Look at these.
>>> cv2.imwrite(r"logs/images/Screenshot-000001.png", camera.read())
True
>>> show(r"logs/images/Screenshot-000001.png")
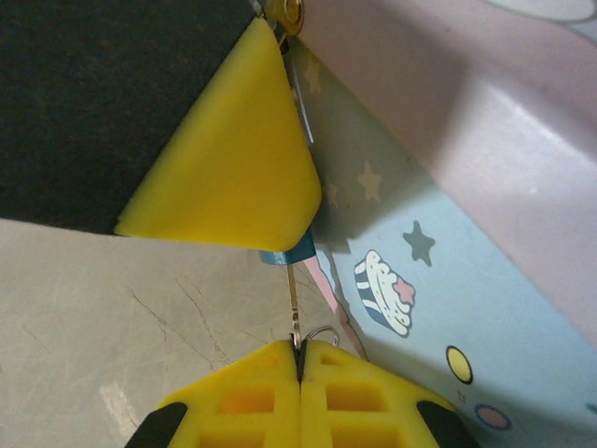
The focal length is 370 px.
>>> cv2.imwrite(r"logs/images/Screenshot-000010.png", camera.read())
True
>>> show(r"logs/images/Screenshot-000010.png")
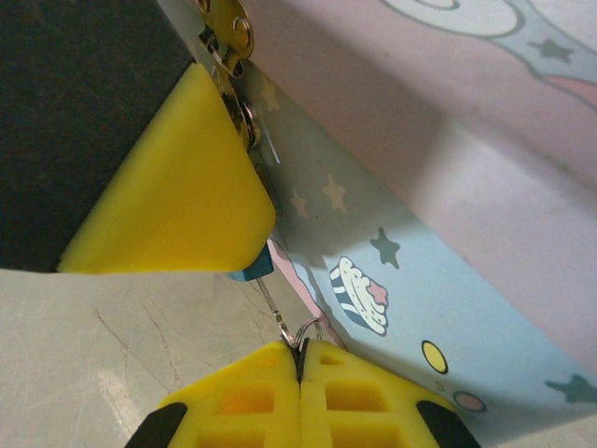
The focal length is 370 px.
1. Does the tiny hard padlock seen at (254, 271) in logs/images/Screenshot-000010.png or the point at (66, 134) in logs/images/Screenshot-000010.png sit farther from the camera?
Probably the tiny hard padlock seen at (254, 271) in logs/images/Screenshot-000010.png.
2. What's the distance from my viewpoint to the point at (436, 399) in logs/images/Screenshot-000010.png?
Estimated at 6.4 centimetres.
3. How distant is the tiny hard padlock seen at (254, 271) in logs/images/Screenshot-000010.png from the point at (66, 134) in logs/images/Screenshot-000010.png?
Roughly 4.8 centimetres in a straight line.
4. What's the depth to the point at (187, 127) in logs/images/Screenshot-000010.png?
Roughly 5.3 centimetres from the viewpoint.
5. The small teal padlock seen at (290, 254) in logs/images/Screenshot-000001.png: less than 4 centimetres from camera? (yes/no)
no
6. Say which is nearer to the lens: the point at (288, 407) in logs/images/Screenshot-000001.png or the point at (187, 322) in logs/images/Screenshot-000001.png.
Closer: the point at (288, 407) in logs/images/Screenshot-000001.png
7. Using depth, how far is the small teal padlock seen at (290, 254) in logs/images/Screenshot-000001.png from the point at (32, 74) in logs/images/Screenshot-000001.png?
Approximately 5.3 centimetres.
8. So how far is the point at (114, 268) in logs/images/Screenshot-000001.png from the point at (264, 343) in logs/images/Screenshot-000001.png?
It's about 8.3 centimetres.
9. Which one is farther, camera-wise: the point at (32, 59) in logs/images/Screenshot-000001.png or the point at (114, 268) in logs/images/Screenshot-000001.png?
The point at (114, 268) in logs/images/Screenshot-000001.png.
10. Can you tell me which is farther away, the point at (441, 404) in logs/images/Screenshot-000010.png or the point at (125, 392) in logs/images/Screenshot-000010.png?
Probably the point at (125, 392) in logs/images/Screenshot-000010.png.
